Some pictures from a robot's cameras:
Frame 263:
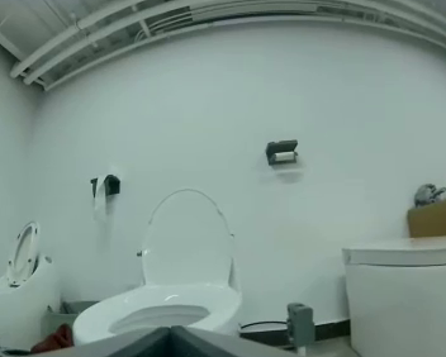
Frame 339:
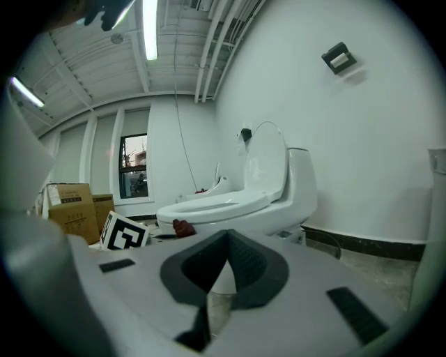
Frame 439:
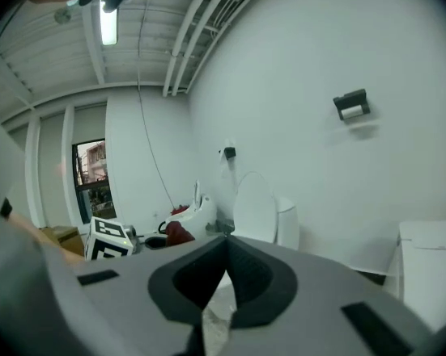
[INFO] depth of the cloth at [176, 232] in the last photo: 24.9 cm
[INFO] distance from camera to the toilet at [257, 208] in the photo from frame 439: 68.4 cm
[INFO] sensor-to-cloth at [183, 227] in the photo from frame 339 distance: 24.2 cm
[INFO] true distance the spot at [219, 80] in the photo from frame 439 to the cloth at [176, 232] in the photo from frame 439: 167.5 cm
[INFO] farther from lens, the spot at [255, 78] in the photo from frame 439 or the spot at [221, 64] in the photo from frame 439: the spot at [221, 64] in the photo from frame 439
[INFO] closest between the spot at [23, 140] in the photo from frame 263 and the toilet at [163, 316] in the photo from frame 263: the toilet at [163, 316] in the photo from frame 263
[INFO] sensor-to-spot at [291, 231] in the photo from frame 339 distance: 16.8 cm
